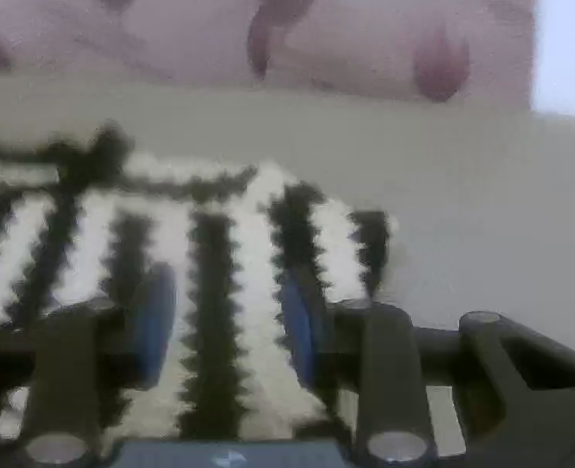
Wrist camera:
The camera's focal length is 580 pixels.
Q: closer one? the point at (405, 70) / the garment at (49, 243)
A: garment at (49, 243)
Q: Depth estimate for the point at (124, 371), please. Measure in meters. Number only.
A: 0.08
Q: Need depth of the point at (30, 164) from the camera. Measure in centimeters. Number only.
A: 36
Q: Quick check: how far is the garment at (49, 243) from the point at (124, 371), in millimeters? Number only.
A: 233
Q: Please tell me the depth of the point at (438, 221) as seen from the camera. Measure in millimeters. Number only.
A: 361
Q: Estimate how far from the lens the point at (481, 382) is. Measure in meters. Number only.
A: 0.08
